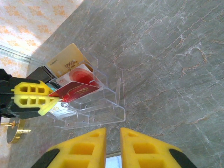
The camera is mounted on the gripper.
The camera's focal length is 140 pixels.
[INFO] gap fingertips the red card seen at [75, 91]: 14.4 centimeters
